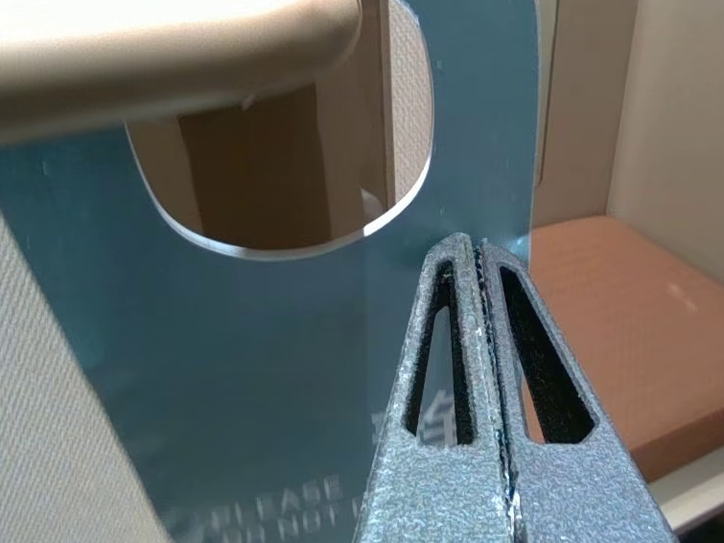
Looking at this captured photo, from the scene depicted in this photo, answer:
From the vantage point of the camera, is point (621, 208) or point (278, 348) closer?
point (278, 348)

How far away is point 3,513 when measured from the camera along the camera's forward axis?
0.627 feet

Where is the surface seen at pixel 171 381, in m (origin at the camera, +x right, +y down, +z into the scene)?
(-0.036, 0.021, 0.123)

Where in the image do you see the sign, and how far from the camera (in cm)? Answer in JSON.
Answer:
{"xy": [235, 341], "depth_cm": 12.2}

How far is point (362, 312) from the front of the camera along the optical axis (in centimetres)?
12.7

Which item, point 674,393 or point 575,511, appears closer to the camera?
point 575,511

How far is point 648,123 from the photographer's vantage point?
89.9 cm

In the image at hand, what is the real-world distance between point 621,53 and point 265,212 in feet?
2.941

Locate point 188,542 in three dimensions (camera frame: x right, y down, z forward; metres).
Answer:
(-0.041, 0.064, 0.149)

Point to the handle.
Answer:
(71, 35)

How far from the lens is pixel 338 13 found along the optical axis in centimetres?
9.5

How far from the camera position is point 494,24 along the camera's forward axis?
0.102 meters

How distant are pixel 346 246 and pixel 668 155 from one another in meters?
0.901

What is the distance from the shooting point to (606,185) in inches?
40.21

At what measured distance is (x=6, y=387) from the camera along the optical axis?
0.572 ft

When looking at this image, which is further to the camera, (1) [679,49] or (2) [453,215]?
(1) [679,49]

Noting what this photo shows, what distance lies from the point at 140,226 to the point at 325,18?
44 mm

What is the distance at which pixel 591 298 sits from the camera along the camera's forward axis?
82.5 centimetres

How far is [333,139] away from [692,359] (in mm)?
703
